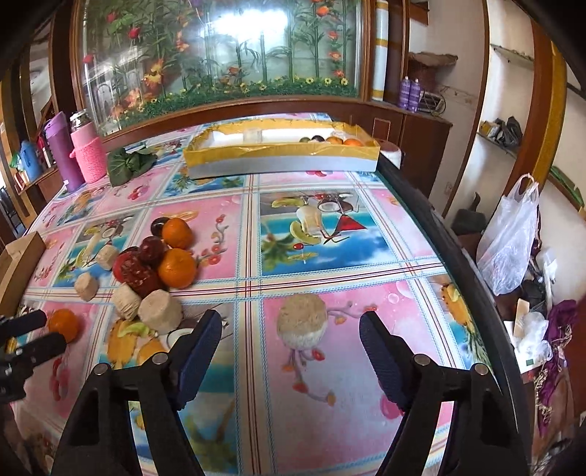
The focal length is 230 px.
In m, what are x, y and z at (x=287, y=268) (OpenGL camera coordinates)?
(-0.002, -0.013, -0.191)

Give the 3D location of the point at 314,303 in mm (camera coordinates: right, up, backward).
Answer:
(15, -31, -134)

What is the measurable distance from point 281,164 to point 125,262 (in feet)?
0.779

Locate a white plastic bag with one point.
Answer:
(509, 238)

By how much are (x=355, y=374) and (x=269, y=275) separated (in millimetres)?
104

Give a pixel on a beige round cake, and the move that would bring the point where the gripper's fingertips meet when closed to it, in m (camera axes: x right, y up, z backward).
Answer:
(302,322), offset (0.006, -0.004, 0.003)

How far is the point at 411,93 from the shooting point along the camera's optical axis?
3.059 feet

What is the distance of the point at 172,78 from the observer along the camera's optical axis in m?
0.877

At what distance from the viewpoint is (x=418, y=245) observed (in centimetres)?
20.8

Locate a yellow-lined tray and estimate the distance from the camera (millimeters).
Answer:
(282, 161), 299 millimeters

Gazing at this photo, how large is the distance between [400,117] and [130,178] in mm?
1346

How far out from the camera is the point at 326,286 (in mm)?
177

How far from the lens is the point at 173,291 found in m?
0.175

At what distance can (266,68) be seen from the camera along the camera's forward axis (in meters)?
0.966

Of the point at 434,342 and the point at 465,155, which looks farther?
the point at 465,155

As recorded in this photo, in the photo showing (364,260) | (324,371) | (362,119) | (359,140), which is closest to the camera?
(324,371)

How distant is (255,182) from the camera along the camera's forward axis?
0.295 m

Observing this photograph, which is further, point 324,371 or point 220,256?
point 220,256

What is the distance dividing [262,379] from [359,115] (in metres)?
1.433

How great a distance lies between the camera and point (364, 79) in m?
0.982
